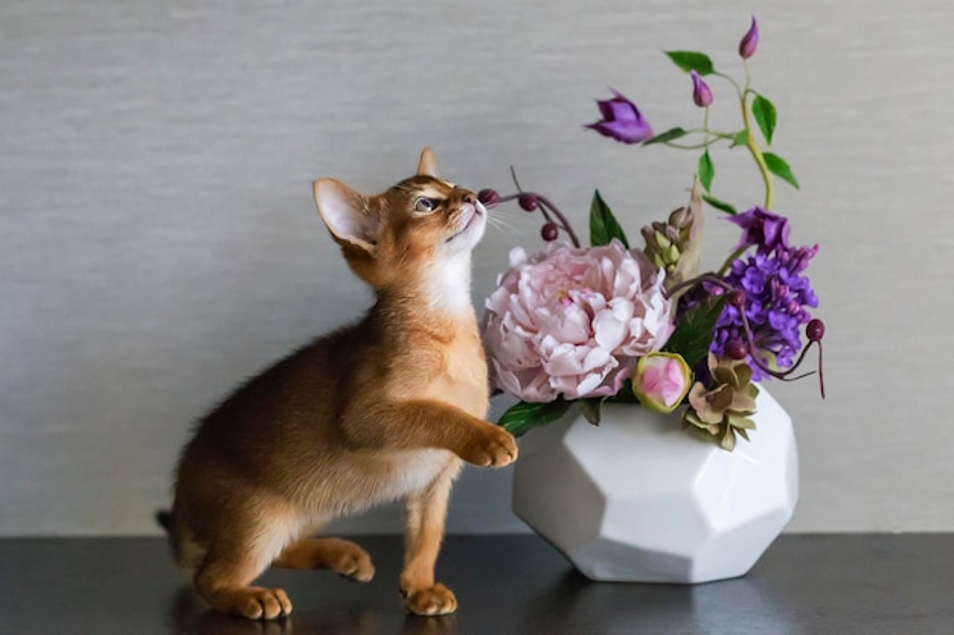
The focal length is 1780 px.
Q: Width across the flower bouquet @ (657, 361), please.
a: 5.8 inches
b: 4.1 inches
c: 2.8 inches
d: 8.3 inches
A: d
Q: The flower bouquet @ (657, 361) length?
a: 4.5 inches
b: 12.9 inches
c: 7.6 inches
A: b
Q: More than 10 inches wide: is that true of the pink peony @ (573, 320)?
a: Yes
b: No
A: b
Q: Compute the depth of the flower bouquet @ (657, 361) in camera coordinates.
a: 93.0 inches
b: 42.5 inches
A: b
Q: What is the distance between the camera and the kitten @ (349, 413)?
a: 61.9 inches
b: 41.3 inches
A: b
